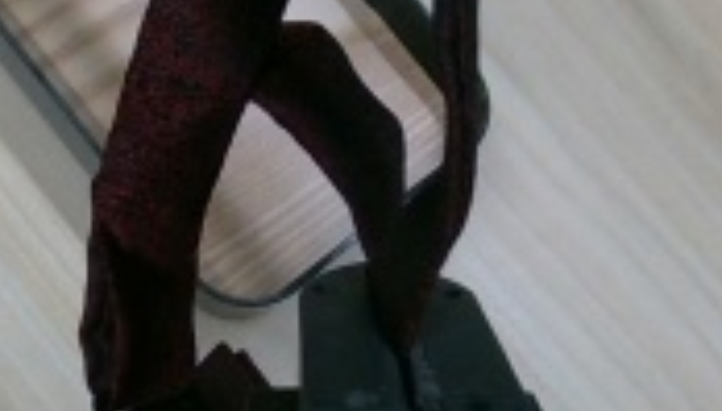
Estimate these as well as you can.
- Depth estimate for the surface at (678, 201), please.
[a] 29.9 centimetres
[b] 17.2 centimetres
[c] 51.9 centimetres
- [a] 29.9 centimetres
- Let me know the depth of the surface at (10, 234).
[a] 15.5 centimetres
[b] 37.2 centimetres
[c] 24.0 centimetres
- [c] 24.0 centimetres
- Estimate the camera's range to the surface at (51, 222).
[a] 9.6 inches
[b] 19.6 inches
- [a] 9.6 inches
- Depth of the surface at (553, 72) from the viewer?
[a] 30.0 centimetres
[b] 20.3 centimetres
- [a] 30.0 centimetres
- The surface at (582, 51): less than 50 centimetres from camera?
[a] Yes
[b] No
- [a] Yes
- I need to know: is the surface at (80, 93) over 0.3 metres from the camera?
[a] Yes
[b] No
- [b] No
